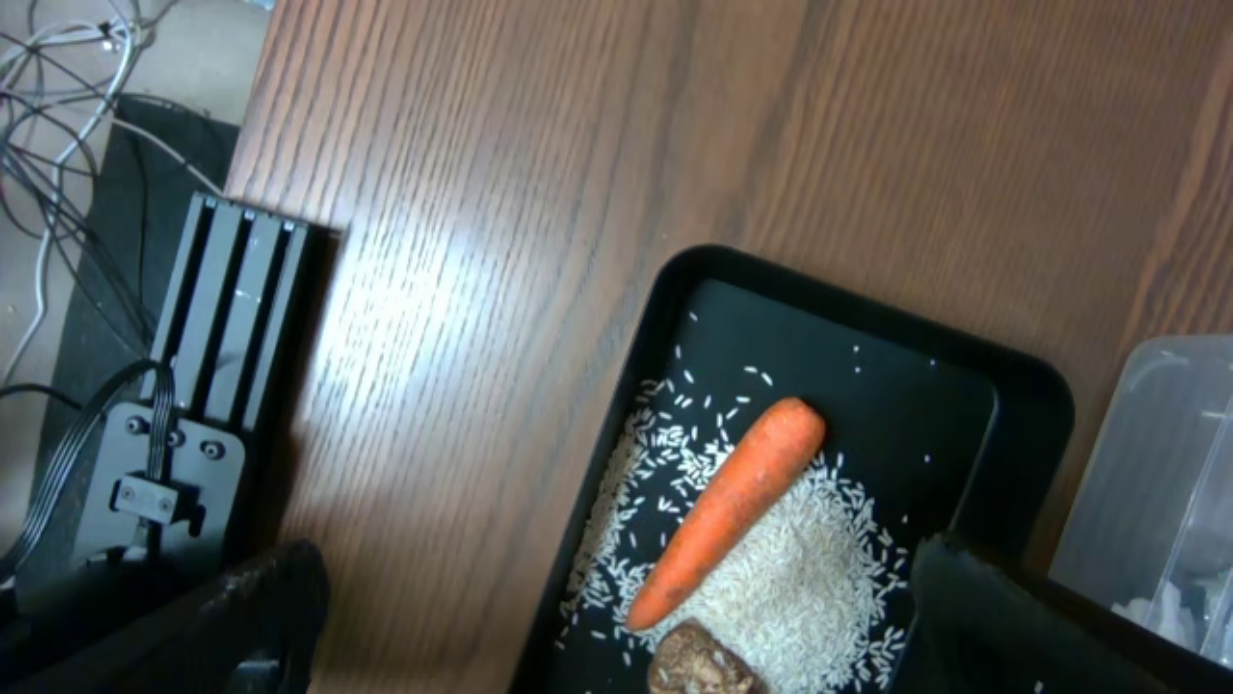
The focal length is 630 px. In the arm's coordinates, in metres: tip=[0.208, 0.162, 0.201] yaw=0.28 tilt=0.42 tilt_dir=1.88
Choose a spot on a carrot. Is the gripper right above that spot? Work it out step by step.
Carrot: pixel (763, 465)
Going straight down, the gripper lands at: (624, 405)
Offset right in the image ≈ 0.062 m
Offset up in the image ≈ -0.024 m
Image right, in the arm's axes = (cos(yaw), sin(yaw)) = (cos(0.28), sin(0.28)) = (0.961, 0.276)
Image up, in the arm's axes = (-sin(yaw), cos(yaw)) = (-0.276, 0.961)
Move = offset right × image right + offset up × image up = 0.062 × (0.961, 0.276) + (-0.024) × (-0.276, 0.961) = (0.066, -0.006) m
New position = tip + move = (0.208, 0.162) + (0.066, -0.006) = (0.274, 0.156) m
Length of the move = √(0.066² + (-0.006)²) = 0.066 m
Lined up (within 0.02 m)? 0.066 ≥ 0.02, so no
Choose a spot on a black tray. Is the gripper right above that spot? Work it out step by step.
Black tray: pixel (948, 411)
Going straight down, the gripper lands at: (624, 405)
Offset right in the image ≈ 0.155 m
Offset up in the image ≈ -0.003 m
Image right, in the arm's axes = (cos(yaw), sin(yaw)) = (cos(0.28), sin(0.28)) = (0.961, 0.276)
Image up, in the arm's axes = (-sin(yaw), cos(yaw)) = (-0.276, 0.961)
Move = offset right × image right + offset up × image up = 0.155 × (0.961, 0.276) + (-0.003) × (-0.276, 0.961) = (0.150, 0.040) m
New position = tip + move = (0.208, 0.162) + (0.150, 0.040) = (0.358, 0.202) m
Length of the move = √(0.150² + 0.040²) = 0.155 m
Lined up (within 0.02 m)? 0.155 ≥ 0.02, so no
